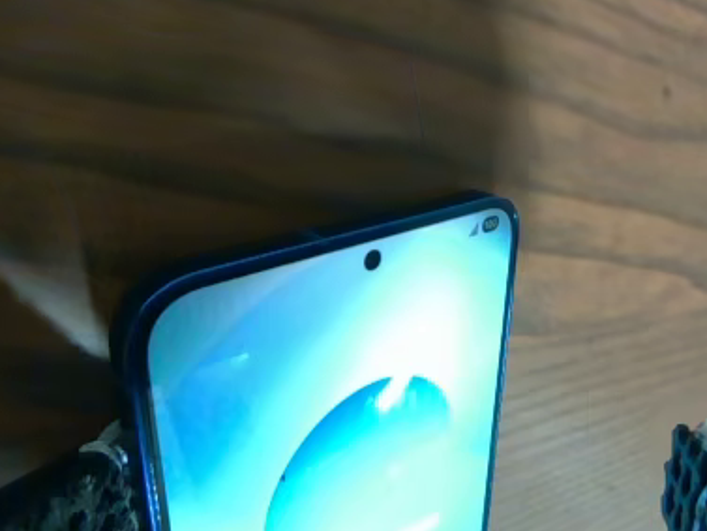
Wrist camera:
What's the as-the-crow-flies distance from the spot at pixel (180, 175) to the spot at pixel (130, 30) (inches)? Looks like 0.8 inches.
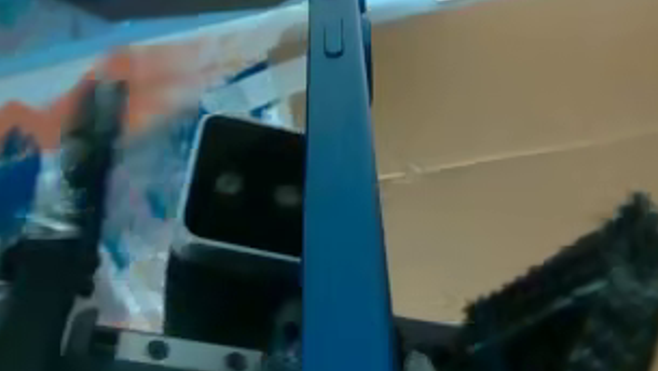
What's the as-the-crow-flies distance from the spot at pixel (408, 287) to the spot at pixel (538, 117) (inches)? Looks like 10.9 inches.
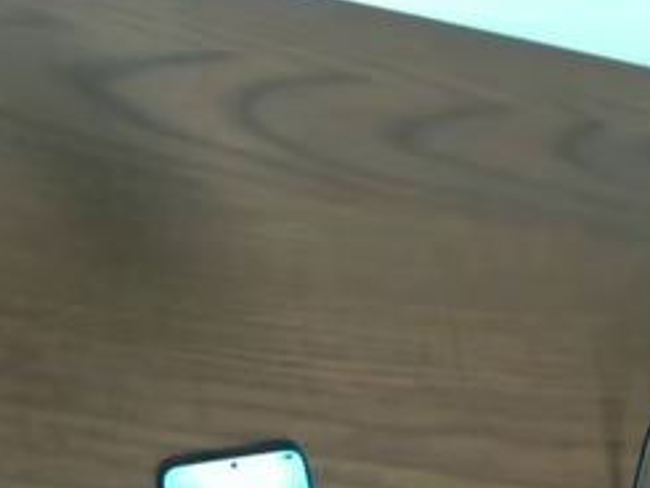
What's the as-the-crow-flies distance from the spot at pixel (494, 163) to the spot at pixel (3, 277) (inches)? Looks like 13.0 inches.
